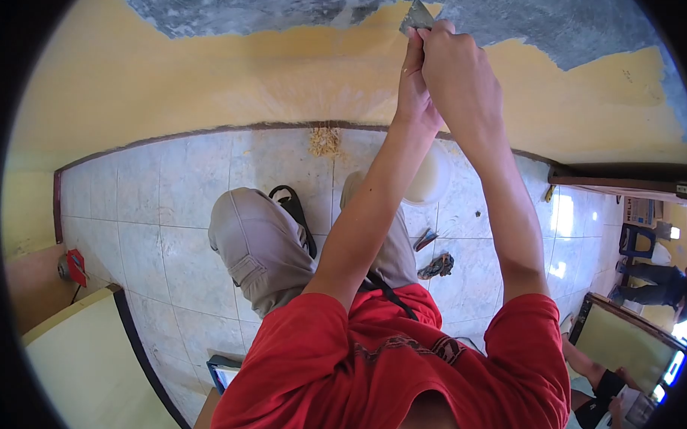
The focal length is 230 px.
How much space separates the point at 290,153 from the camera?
0.810m

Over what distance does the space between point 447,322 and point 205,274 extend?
3.609ft

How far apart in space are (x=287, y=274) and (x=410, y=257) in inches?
13.00

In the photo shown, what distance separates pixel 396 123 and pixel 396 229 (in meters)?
0.325

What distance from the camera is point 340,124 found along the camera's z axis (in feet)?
2.444

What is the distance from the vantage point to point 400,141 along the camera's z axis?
27.4 cm

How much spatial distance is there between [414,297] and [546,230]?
39.15 inches

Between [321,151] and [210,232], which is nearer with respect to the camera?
[210,232]

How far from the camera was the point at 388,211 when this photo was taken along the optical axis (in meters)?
0.311

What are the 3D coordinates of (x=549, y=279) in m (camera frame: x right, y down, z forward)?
(1.174, 0.371, 0.888)

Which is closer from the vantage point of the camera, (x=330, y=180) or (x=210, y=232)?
(x=210, y=232)

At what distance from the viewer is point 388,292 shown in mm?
496

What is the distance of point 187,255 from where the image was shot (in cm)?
85.3

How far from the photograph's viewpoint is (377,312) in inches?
17.42

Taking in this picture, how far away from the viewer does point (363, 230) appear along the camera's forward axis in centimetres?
31.8

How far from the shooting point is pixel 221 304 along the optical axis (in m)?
0.862

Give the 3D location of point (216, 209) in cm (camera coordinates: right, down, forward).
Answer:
(-19.6, -0.9, 32.0)

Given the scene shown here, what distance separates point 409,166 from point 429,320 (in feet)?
1.244

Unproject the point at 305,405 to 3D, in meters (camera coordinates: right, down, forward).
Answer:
(-0.035, 0.163, 0.145)

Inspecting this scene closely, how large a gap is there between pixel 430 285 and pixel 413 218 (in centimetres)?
29.2
